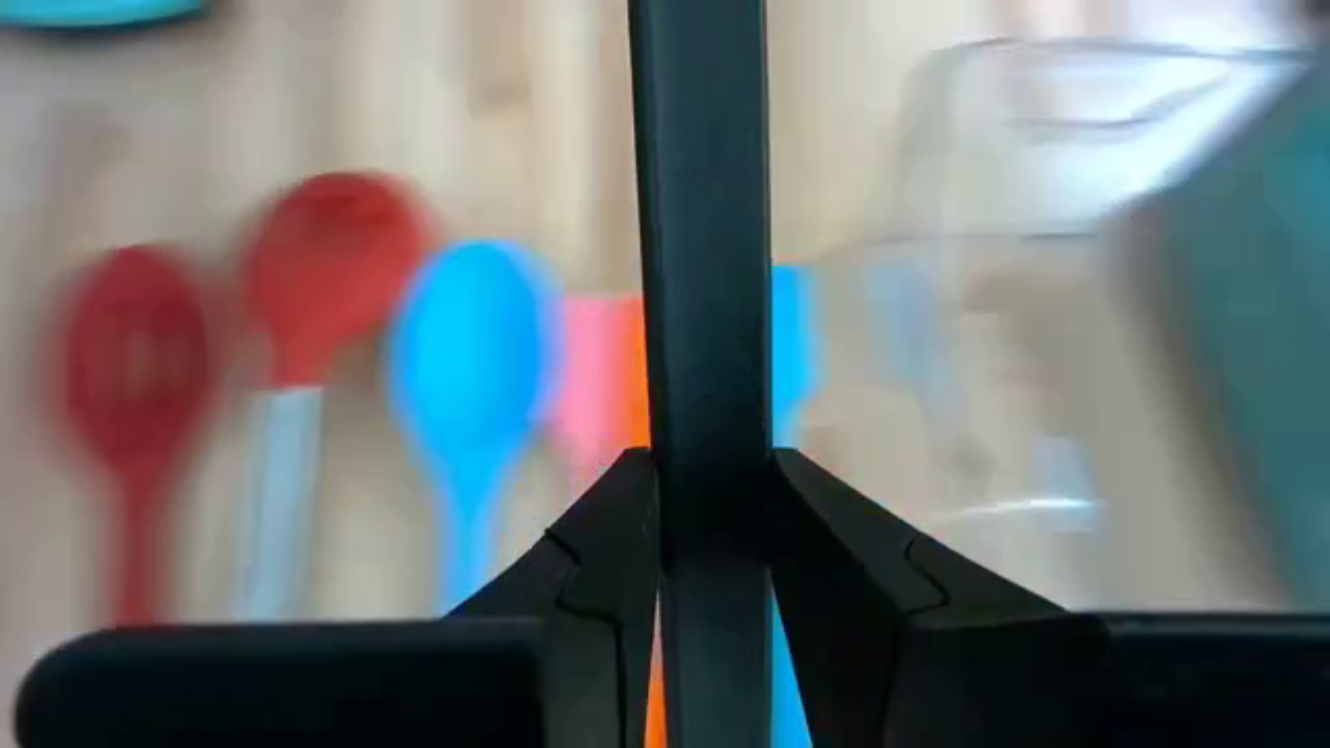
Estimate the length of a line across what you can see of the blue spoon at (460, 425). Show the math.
Real size ≈ 11.3 cm
Opposite edges: (440, 533), (496, 241)
Size in the image = √((496 − 440)² + (533 − 241)²) = 297 px
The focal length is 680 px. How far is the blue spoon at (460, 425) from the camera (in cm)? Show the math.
Distance from the camera = focal length × real size ÷ size in the image = 680 × 11.3 ÷ 297 = 25.9 cm
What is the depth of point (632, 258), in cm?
29.3
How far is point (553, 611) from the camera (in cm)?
6.0
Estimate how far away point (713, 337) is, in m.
0.092
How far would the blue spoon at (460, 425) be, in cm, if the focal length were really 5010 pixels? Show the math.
Distance from the camera = focal length × real size ÷ size in the image = 5010 × 11.3 ÷ 297 = 190.6 cm
